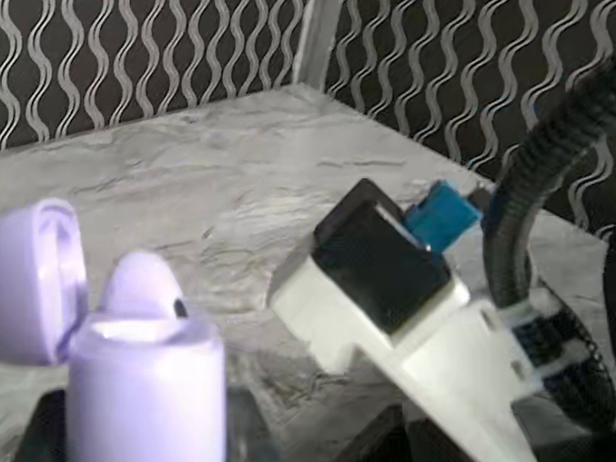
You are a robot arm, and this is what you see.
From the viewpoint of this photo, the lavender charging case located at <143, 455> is 75 mm away.
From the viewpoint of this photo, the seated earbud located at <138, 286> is 85 mm away.
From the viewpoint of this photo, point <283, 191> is 722 mm away.
